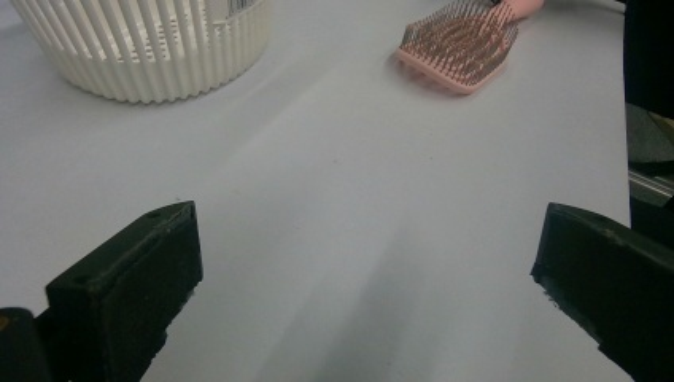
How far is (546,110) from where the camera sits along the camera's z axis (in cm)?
27.2

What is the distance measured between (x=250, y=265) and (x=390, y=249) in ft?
0.227

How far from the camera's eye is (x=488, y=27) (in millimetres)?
304

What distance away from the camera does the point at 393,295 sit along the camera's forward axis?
160 millimetres

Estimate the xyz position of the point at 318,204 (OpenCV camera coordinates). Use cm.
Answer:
(-1.0, 0.7, 18.7)

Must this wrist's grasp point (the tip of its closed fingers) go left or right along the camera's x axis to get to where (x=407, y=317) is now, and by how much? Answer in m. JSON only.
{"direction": "right", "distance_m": 0.022}

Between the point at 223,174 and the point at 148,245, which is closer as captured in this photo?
the point at 148,245

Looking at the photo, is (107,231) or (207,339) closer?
(207,339)

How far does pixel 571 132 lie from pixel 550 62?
0.334ft

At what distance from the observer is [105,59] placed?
0.603ft

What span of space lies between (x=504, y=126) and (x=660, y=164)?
1.404 m

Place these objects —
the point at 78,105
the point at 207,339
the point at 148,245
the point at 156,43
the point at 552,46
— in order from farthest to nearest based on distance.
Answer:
the point at 552,46 → the point at 78,105 → the point at 156,43 → the point at 207,339 → the point at 148,245

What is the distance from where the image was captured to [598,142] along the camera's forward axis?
9.99 inches

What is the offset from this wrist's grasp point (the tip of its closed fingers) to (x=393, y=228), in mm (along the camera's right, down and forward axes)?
(20, 12, 70)

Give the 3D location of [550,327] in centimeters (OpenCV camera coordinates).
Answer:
(10.0, 6.4, 16.0)

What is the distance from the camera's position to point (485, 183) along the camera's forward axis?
21.3cm

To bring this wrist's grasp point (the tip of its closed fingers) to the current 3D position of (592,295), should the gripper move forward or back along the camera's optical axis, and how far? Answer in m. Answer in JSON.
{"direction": "back", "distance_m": 0.042}

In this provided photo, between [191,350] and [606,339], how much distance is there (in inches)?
5.27

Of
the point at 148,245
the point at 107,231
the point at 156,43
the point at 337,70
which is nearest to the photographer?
the point at 148,245

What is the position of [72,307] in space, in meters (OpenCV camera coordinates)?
(-0.043, 0.019, 0.056)

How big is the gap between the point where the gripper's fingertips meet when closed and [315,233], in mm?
67

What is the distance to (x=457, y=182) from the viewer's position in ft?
0.691

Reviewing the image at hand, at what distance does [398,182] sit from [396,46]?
6.15 inches

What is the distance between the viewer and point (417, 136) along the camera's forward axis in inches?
9.14

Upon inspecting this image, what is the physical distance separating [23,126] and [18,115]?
0.037 feet

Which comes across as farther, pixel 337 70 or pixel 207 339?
pixel 337 70

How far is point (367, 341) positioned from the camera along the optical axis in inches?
5.74
